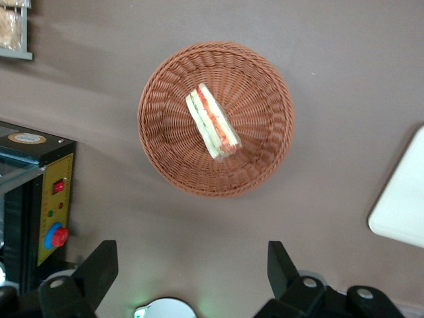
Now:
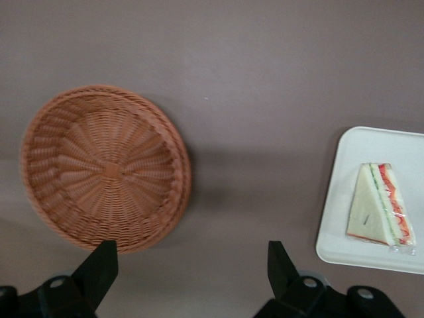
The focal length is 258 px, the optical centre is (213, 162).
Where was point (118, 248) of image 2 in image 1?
[210, 192]
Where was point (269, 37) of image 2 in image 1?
[386, 28]
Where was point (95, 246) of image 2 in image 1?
[188, 187]
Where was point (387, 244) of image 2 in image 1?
out of view
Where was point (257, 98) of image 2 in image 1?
[357, 82]
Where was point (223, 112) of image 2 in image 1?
[324, 89]
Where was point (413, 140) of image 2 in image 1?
out of view
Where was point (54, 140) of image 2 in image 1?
[169, 86]
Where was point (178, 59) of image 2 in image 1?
[298, 32]
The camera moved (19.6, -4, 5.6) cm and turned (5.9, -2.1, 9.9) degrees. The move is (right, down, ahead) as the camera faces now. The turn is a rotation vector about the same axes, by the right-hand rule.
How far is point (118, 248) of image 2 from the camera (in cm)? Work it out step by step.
Match in image 1: (210, 192)
Lens distortion: small
Corrected for the turn = (210, 192) rotated by (-5.9, 2.1, -9.9) degrees = (227, 218)
Disparity in x = 227 - 118 = 109 px
Pixels from centre = 227 - 213 = 14 px
Depth = (focal length * move right - pixels from centre * move ahead) / disparity = (258 * 19.6 - 14 * 5.6) / 109 = (5056.8 - 78.4) / 109 = 4978.4 / 109 = 45.7 cm
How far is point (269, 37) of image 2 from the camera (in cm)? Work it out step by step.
Match in image 1: (386, 28)
Lens distortion: small
Corrected for the turn = (386, 28) rotated by (-5.9, 2.1, -9.9) degrees = (368, 30)
Disparity in x = 368 - 269 = 99 px
Pixels from centre = 368 - 213 = 155 px
Depth = (focal length * move right - pixels from centre * move ahead) / disparity = (258 * 19.6 - 155 * 5.6) / 99 = (5056.8 - 868) / 99 = 4188.8 / 99 = 42.3 cm
